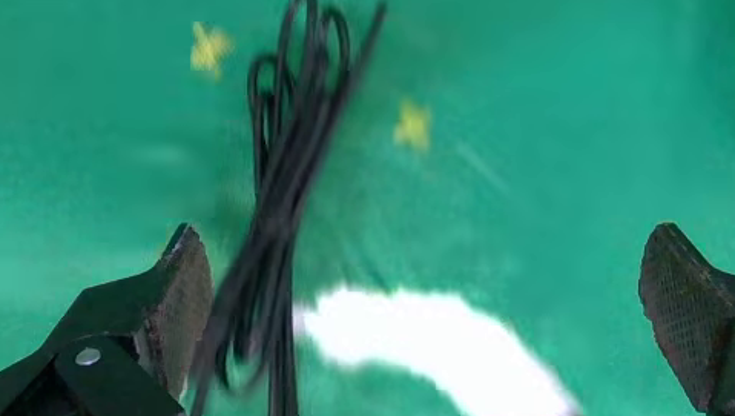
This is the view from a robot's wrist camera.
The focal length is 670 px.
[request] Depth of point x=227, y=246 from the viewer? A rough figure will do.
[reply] Roughly 21 cm
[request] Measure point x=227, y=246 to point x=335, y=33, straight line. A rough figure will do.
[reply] Roughly 8 cm
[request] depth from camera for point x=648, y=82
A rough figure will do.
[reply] Roughly 25 cm
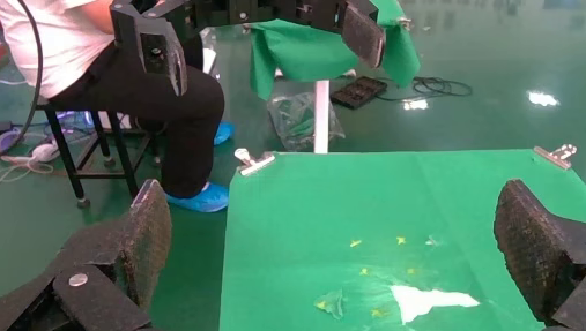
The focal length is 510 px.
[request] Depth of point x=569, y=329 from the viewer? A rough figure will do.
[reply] Roughly 8 cm
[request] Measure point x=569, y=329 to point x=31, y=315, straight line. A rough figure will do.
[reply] Roughly 10 cm
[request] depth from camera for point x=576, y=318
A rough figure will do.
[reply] Roughly 9 cm
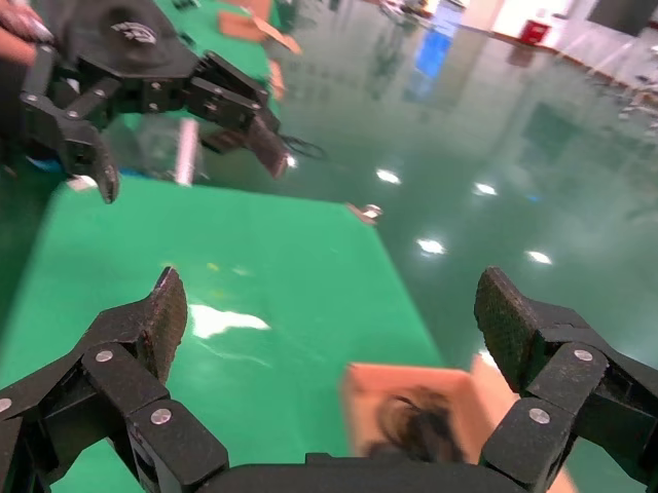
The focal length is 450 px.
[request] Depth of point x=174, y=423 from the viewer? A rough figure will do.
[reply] Roughly 8 cm
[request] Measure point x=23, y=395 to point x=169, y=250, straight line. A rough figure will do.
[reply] Roughly 69 cm
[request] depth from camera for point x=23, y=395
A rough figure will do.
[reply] Roughly 8 cm
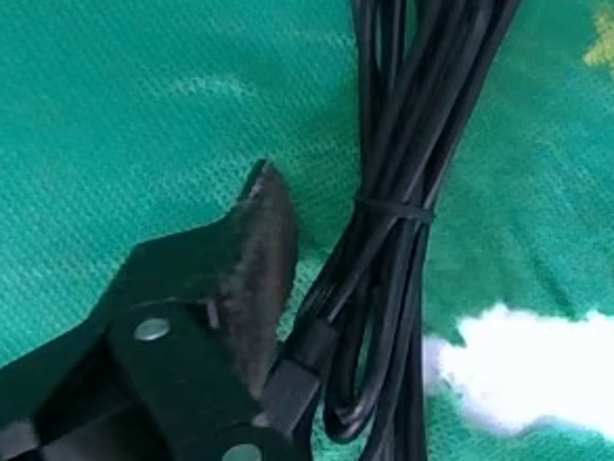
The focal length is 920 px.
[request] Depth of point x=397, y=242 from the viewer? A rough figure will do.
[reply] Roughly 16 cm
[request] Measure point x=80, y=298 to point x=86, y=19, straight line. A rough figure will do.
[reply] Roughly 5 cm
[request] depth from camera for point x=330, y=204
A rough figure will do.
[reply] Roughly 17 cm
